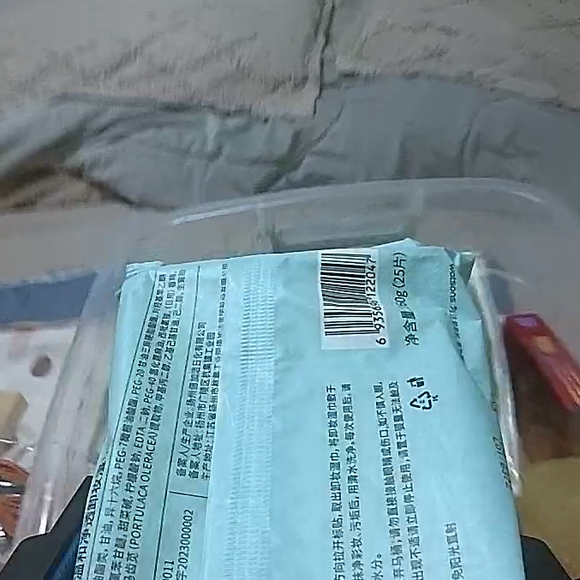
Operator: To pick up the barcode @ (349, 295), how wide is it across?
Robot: 1.3 cm
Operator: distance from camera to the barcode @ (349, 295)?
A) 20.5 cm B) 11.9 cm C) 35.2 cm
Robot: B
